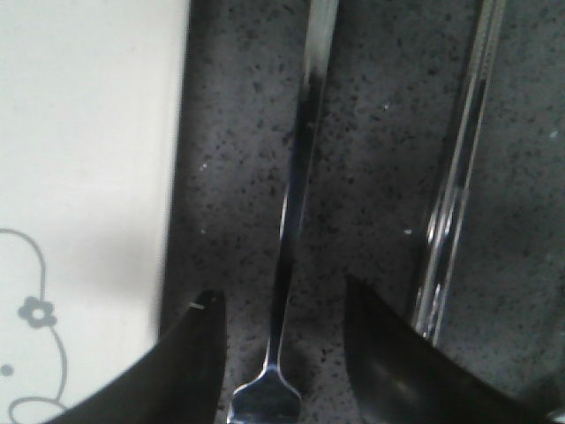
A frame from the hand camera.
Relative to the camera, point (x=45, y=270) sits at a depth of 14.3 cm.
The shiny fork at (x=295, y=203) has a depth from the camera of 14.6 cm.
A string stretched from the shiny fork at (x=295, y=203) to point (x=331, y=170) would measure 1.6 cm.
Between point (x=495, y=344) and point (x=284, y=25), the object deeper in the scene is point (x=495, y=344).
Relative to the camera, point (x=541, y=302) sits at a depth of 16.0 cm.
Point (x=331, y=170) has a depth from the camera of 14.5 cm.
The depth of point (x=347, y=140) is 14.3 cm.
